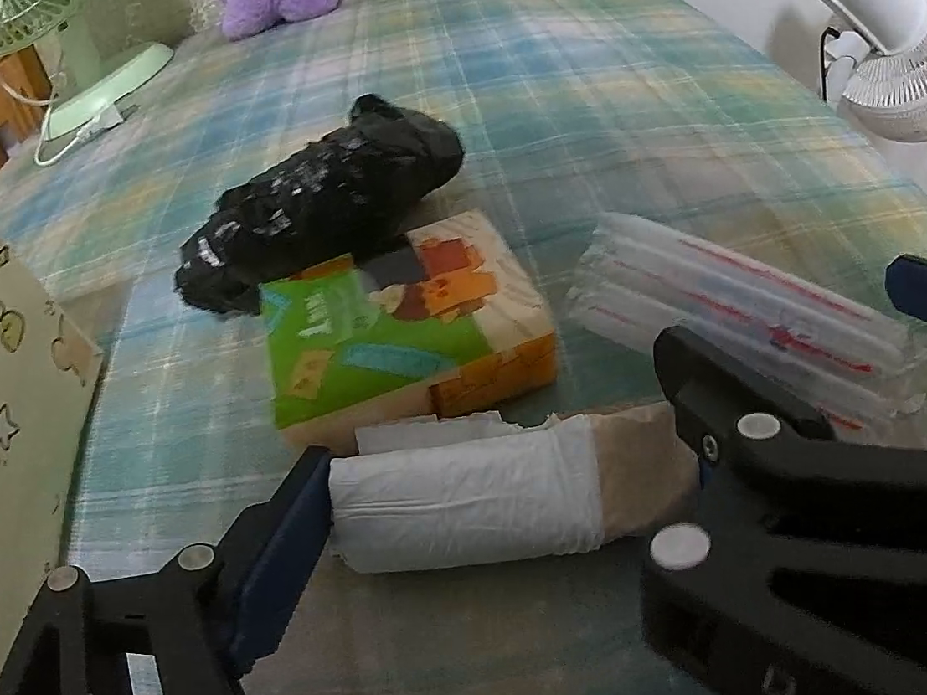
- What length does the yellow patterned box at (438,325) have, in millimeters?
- 69mm
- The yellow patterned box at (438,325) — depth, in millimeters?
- 121mm
